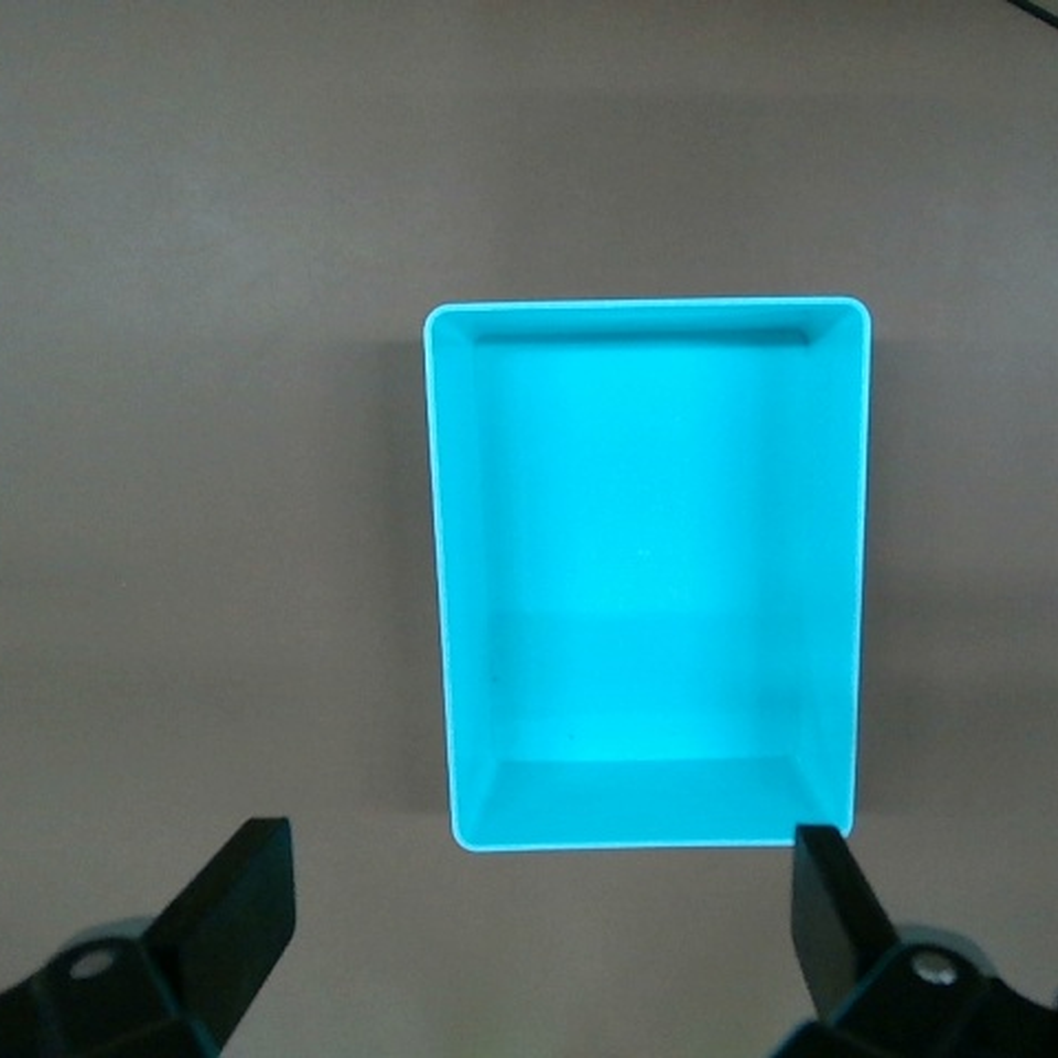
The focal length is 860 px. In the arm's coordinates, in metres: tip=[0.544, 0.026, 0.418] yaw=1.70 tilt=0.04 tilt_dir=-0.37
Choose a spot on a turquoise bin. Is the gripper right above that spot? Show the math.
Turquoise bin: pixel (649, 463)
Where the gripper would land: (596, 529)
Offset right in the image ~ 0.035 m
Offset up in the image ~ 0.043 m
Image right, in the arm's axes = (cos(yaw), sin(yaw)) = (cos(1.70), sin(1.70)) = (-0.129, 0.992)
Image up, in the arm's axes = (-sin(yaw), cos(yaw)) = (-0.992, -0.129)
Move = offset right * image right + offset up * image up = 0.035 * (-0.129, 0.992) + 0.043 * (-0.992, -0.129) = (-0.047, 0.029) m
Target = tip + move = (0.544, 0.026) + (-0.047, 0.029) = (0.497, 0.055) m
Length of the move = sqrt((-0.047)**2 + 0.029**2) = 0.055 m
Lined up (within 0.02 m)? 0.055 >= 0.02, so no
